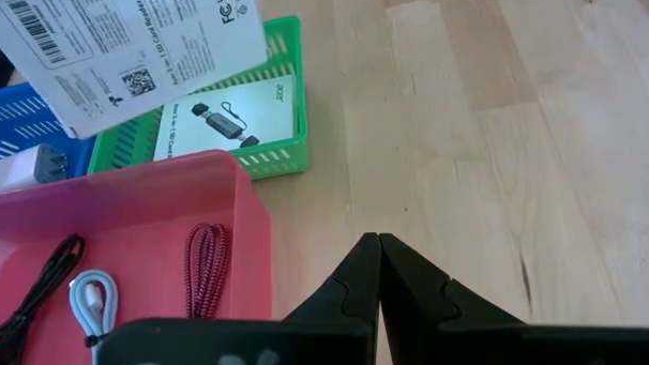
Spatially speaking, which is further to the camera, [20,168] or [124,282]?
[20,168]

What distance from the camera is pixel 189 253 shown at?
25.0 cm

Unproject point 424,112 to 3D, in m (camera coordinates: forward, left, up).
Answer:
(0.262, -0.076, 0.053)

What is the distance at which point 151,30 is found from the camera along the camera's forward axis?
182mm

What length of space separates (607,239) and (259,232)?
0.685ft

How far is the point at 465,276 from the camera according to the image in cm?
20.5

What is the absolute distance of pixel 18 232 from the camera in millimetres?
274

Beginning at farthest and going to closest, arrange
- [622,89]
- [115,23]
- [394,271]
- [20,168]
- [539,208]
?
[20,168], [622,89], [539,208], [115,23], [394,271]

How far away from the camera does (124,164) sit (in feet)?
0.847

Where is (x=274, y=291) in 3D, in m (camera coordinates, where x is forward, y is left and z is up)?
(0.227, 0.033, -0.072)

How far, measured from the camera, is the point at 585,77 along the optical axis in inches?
9.64

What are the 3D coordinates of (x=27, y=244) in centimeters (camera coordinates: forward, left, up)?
(28.9, 24.4, -5.1)

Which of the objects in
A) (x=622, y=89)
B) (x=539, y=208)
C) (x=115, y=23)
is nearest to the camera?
(x=115, y=23)

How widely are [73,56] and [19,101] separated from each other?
19.4 centimetres

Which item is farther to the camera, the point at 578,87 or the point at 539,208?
the point at 578,87

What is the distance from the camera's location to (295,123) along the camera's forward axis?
261 millimetres

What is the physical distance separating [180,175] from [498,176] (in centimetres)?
20.6

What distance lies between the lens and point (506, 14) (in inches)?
11.28

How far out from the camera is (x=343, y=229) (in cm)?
23.6

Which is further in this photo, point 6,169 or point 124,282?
point 6,169

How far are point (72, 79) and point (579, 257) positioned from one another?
29.1cm

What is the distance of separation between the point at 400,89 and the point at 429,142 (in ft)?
0.182

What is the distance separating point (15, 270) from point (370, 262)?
33.1 cm
